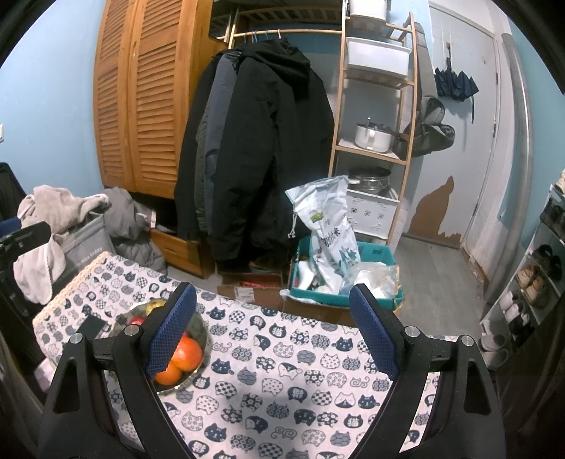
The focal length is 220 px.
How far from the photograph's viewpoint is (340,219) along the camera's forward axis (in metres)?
0.70

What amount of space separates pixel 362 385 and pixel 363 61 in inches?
35.51

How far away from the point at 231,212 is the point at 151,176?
1.633 feet

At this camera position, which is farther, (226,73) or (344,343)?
(226,73)

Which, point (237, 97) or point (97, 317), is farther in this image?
point (237, 97)

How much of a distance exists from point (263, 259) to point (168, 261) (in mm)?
523

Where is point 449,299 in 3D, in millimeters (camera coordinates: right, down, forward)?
(1080, 435, 955)

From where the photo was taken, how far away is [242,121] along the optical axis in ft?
1.88

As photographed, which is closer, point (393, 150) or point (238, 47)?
point (238, 47)

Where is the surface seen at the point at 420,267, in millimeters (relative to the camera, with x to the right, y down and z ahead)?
(1001, 268, 1226)

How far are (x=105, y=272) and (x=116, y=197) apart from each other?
447mm

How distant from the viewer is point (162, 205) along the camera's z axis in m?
1.10

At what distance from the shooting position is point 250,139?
59.1 centimetres

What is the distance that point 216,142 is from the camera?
611mm

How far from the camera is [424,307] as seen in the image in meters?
0.93

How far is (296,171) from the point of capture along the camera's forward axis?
65.2cm

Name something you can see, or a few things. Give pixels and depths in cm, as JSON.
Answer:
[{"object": "bowl", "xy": [198, 325], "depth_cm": 44.0}]

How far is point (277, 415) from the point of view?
0.939 ft
